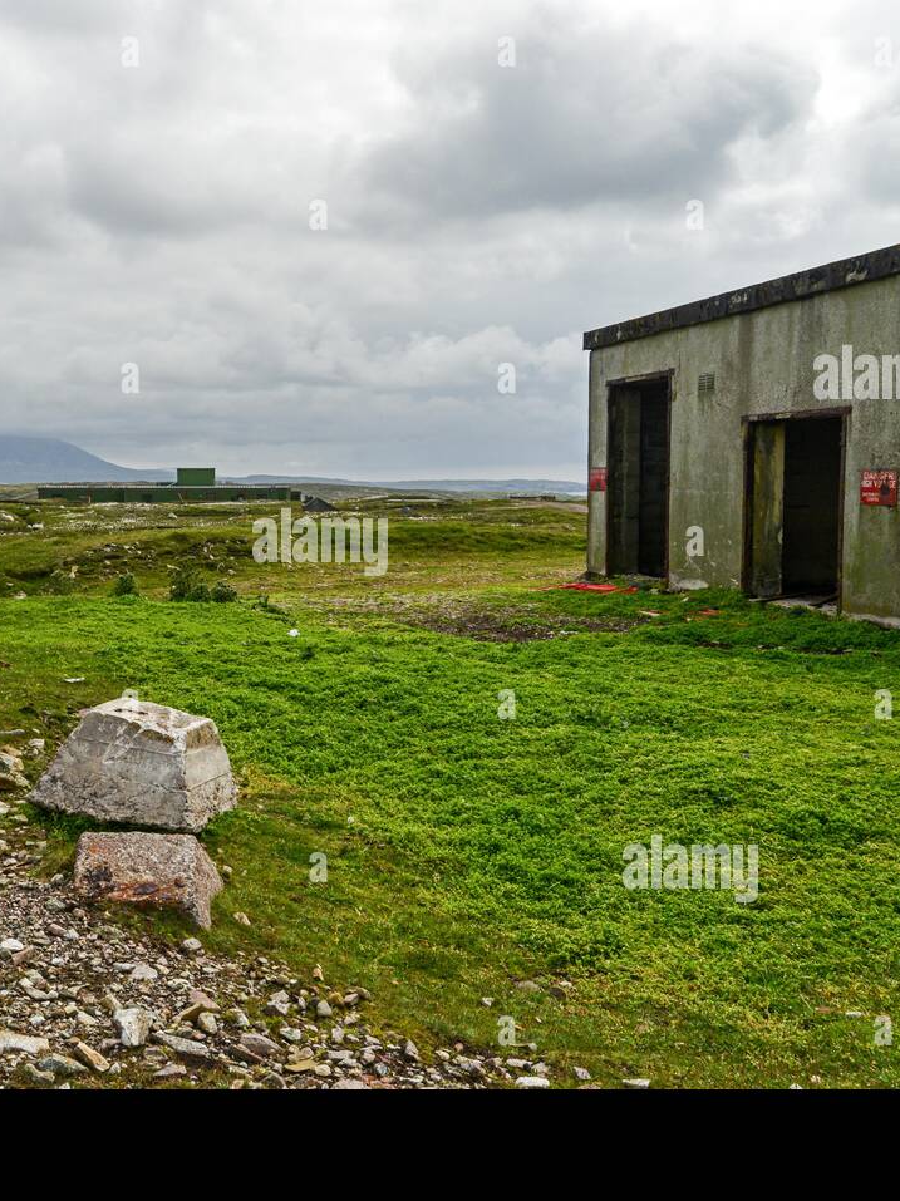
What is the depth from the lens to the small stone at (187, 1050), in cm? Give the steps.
Opposite edges: (151, 1038), (214, 1058)
Actual size parallel to the image plane ≈ 40.5 cm
Size in the image = √((214 − 151)² + (1058 − 1038)²) = 66 px
Focal length ≈ 1040 px
Depth = focal length × actual size / size in the image = 1040 × 40.5 / 66 = 638.2 cm
